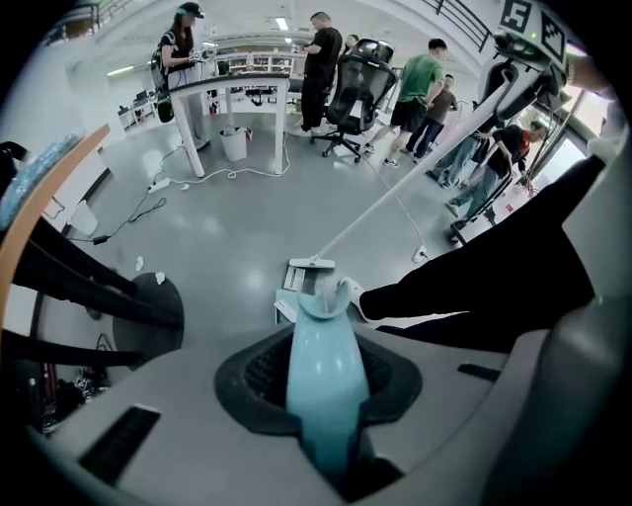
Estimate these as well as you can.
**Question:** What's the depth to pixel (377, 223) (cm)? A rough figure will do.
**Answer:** 110 centimetres.

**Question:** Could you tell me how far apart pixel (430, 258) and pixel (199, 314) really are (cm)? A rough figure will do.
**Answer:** 160 centimetres.

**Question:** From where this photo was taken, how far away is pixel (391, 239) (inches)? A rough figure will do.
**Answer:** 41 inches.

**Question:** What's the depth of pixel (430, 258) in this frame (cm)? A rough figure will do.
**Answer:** 106 centimetres.

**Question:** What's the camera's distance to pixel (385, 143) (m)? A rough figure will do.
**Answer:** 2.17 metres.

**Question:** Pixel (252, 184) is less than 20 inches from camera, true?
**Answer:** No.

